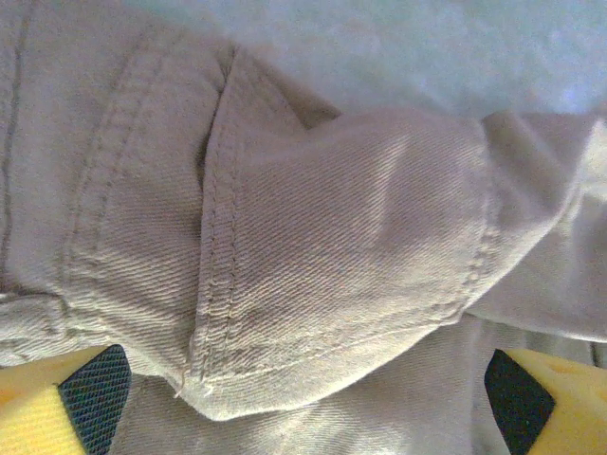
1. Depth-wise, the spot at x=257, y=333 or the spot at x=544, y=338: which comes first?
The spot at x=257, y=333.
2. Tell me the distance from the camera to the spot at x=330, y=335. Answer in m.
0.137 m.
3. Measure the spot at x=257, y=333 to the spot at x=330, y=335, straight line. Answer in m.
0.028 m.
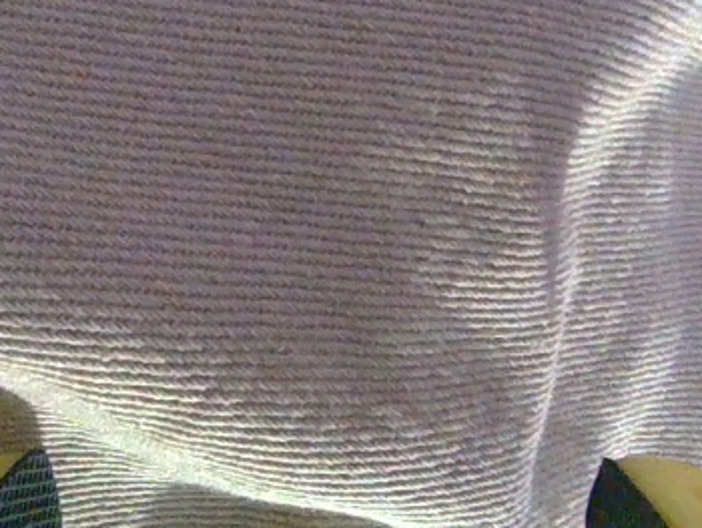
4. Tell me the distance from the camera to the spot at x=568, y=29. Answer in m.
0.098 m.
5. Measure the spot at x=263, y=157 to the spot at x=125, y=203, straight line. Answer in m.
0.016 m.
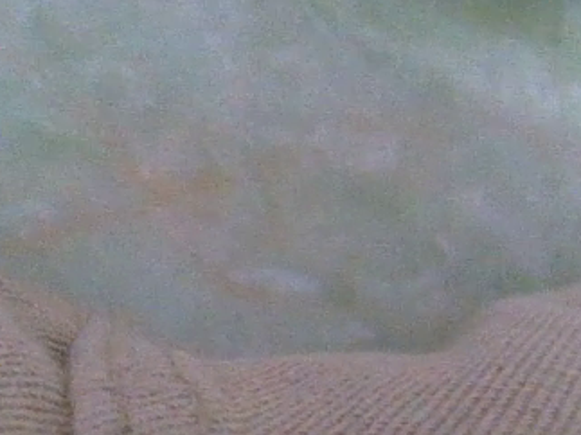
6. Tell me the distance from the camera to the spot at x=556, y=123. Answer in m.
0.281 m.
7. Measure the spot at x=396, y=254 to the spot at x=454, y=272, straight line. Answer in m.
0.023 m.
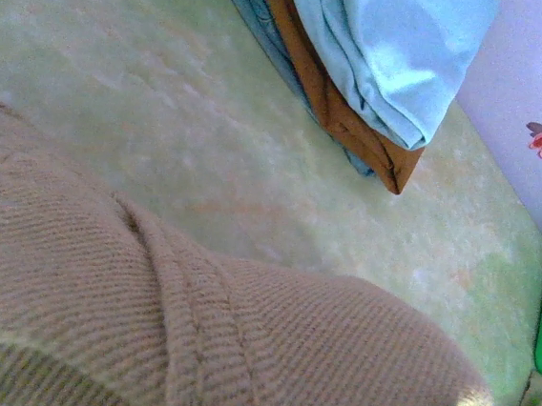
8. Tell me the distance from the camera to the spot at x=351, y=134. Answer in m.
0.385 m.
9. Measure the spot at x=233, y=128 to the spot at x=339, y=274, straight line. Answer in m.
0.180 m.
